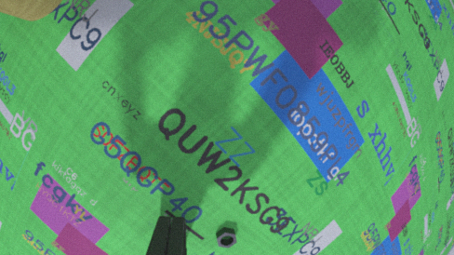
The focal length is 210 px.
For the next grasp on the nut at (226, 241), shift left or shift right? Right.
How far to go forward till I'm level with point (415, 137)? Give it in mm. Approx. 5mm.
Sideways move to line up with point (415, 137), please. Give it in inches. 6.5in right.
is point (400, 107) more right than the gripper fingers Yes.
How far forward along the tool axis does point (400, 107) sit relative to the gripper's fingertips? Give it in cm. Approx. 0.5cm.
